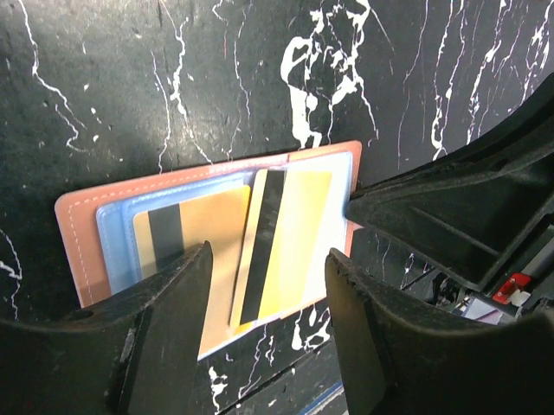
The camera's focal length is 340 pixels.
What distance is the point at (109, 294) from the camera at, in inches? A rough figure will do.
5 in

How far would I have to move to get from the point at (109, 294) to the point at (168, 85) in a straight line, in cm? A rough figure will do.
8 cm

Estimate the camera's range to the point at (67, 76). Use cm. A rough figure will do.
11 cm

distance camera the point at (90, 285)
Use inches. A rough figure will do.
5 in

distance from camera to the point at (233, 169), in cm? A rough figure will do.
15 cm

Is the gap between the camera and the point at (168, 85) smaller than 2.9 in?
no

